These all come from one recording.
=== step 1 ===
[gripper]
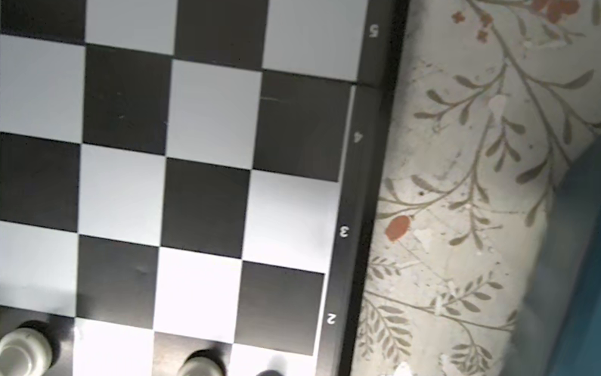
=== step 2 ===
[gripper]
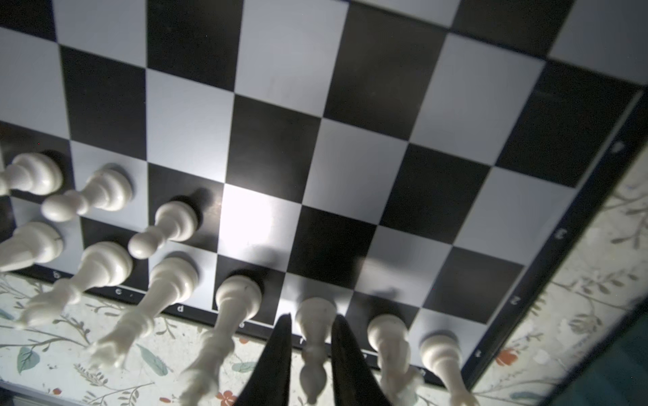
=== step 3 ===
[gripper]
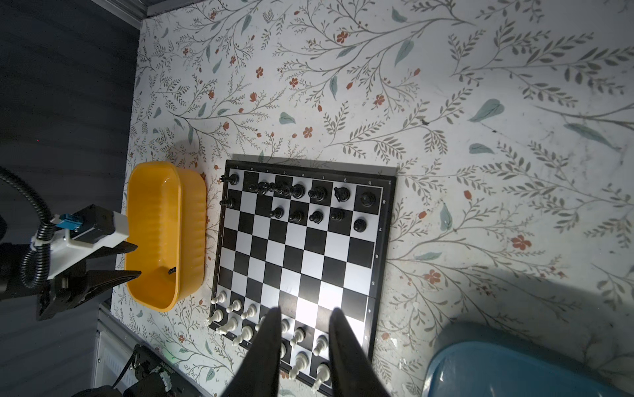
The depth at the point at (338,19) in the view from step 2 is 0.071 m.
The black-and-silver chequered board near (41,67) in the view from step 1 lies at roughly 0.189 m from the camera.
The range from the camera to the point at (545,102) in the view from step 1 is 0.192 m.
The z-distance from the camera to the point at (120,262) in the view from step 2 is 0.101 m.
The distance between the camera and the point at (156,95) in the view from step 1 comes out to 0.187 m.
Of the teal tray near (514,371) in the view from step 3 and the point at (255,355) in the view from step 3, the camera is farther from the teal tray near (514,371) in the view from step 3.
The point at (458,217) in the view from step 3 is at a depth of 0.252 m.
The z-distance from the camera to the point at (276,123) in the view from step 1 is 0.184 m.
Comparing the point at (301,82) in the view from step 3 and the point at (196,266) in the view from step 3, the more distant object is the point at (196,266) in the view from step 3.
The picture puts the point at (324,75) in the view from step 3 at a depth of 0.329 m.
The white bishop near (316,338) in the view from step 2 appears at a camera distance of 0.091 m.
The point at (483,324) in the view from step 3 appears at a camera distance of 0.239 m.
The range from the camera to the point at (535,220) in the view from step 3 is 0.223 m.
